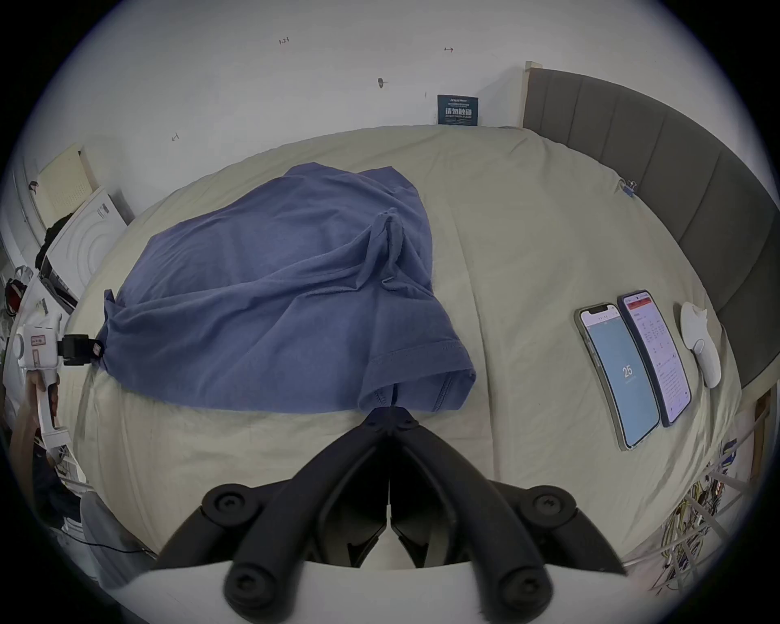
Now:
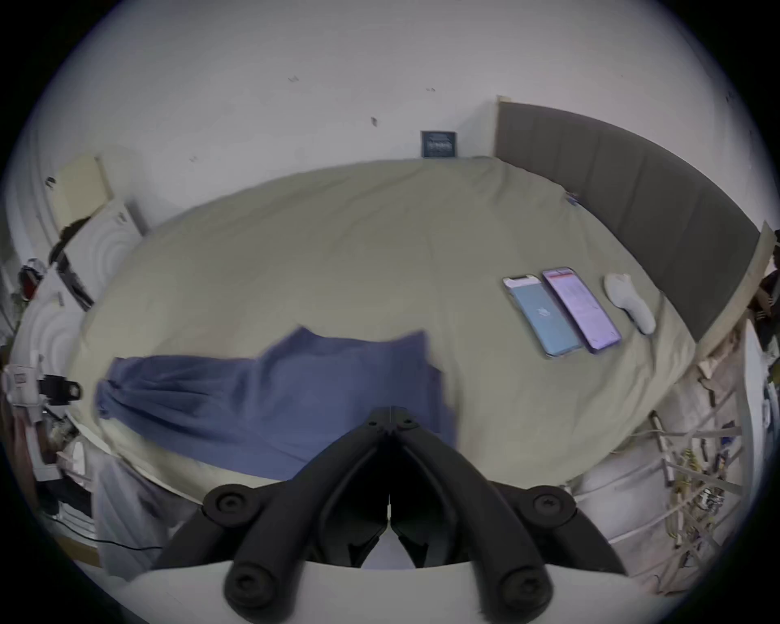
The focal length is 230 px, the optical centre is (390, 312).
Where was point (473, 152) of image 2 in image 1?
[499, 122]
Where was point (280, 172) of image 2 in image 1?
[271, 145]
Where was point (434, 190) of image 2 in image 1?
[459, 159]
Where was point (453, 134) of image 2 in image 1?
[475, 100]
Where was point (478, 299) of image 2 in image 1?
[544, 352]
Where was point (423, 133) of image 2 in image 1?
[440, 97]
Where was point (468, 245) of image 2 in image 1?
[520, 245]
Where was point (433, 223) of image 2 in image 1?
[463, 205]
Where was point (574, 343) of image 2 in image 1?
[653, 419]
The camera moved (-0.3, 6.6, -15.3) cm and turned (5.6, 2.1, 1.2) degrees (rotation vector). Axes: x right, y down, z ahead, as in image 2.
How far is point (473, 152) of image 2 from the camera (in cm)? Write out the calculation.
Match in image 1: (499, 122)
Lens distortion: too large to triangulate
Depth by eye ≈ 96.4 cm
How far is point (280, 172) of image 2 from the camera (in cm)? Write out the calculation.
Match in image 1: (271, 145)
Lens distortion: too large to triangulate
Depth by eye ≈ 93.8 cm
